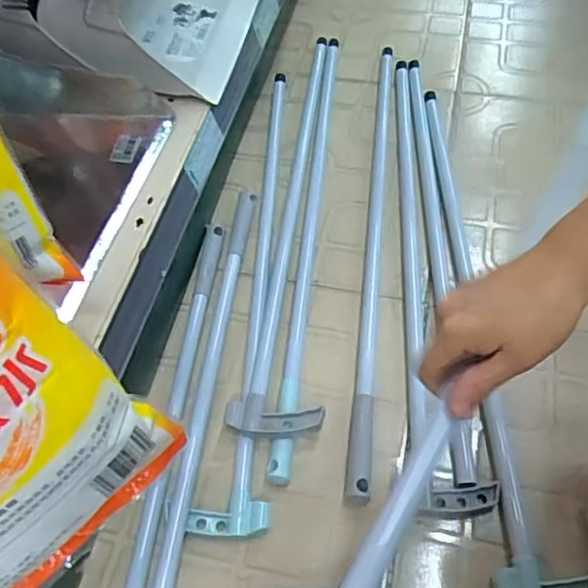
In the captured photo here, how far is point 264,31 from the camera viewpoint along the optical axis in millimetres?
823

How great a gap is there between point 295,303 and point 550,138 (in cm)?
46.1

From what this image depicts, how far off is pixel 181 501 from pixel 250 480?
0.231 feet

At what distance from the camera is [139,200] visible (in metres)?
0.617

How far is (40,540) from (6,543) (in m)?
0.021

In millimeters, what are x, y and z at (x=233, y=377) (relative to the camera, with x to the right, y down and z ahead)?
(-69, 94, 682)

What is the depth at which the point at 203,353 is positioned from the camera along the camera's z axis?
2.274ft

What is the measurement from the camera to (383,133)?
0.860 metres

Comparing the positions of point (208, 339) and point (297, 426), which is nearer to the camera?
point (297, 426)

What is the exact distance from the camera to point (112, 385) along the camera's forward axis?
29.5 cm

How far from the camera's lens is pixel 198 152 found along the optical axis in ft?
2.192

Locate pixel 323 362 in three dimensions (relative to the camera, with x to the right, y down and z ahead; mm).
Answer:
(33, 77, 676)

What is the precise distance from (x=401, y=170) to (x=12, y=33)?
0.512 metres

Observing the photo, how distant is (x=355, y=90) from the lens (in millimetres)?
895

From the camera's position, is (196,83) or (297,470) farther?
(196,83)

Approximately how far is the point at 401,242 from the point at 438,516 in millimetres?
334

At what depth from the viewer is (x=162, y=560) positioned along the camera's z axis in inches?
22.45

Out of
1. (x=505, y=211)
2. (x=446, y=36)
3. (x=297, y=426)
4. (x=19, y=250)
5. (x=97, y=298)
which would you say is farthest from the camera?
(x=446, y=36)

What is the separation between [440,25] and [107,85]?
1.989 ft

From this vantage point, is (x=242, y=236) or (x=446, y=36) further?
(x=446, y=36)

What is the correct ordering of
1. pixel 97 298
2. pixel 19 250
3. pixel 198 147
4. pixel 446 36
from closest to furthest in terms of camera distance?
pixel 19 250, pixel 97 298, pixel 198 147, pixel 446 36

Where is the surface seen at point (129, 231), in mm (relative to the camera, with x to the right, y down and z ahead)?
(-166, -63, 606)

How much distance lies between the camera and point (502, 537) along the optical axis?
56.7 cm
